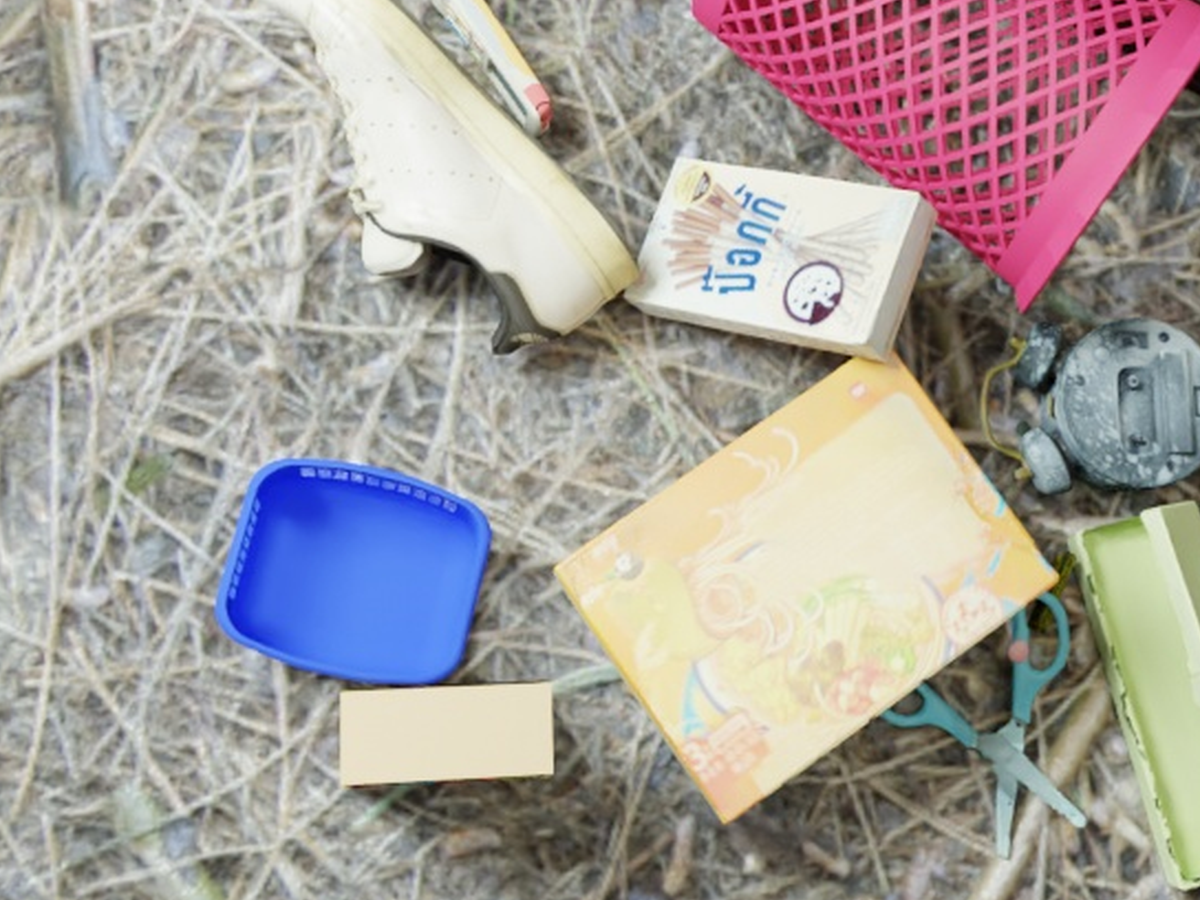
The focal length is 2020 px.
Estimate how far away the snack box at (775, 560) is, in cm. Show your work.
Edge pixels: (632, 694), (969, 452)
Physical size across the view ≈ 20.1 cm
Size in the image = √((969 − 632)² + (694 − 452)²) = 415 px
Distance from the camera = focal length × physical size ÷ size in the image = 2020 × 20.1 ÷ 415 = 97.8 cm
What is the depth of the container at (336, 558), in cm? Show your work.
Edge pixels: (230, 543), (477, 602)
Physical size across the view ≈ 12.0 cm
Size in the image = √((477 − 230)² + (602 − 543)²) = 254 px
Distance from the camera = focal length × physical size ÷ size in the image = 2020 × 12.0 ÷ 254 = 95.4 cm
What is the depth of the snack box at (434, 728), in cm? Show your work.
Edge pixels: (339, 739), (553, 730)
Physical size across the view ≈ 9.7 cm
Size in the image = √((553 − 339)² + (739 − 730)²) = 214 px
Distance from the camera = focal length × physical size ÷ size in the image = 2020 × 9.7 ÷ 214 = 91.6 cm
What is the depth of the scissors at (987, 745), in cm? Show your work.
Edge pixels: (886, 722), (1058, 596)
Physical size across the view ≈ 10.6 cm
Size in the image = √((1058 − 886)² + (722 − 596)²) = 213 px
Distance from the camera = focal length × physical size ÷ size in the image = 2020 × 10.6 ÷ 213 = 100.5 cm
